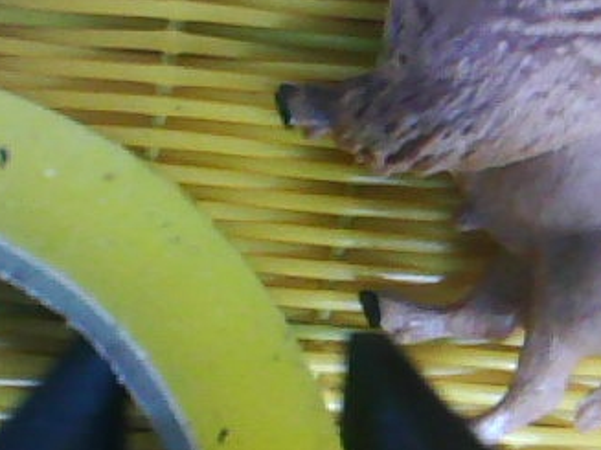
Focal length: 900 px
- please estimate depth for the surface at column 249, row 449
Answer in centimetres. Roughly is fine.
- That's 10 centimetres.
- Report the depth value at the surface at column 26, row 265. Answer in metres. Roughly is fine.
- Estimated at 0.09 metres.
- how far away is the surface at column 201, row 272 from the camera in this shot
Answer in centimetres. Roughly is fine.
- About 10 centimetres from the camera.
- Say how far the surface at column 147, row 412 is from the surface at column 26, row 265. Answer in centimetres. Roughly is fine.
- roughly 2 centimetres
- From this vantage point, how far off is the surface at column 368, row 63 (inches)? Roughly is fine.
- Estimated at 6 inches.
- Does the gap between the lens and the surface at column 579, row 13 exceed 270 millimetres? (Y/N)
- N
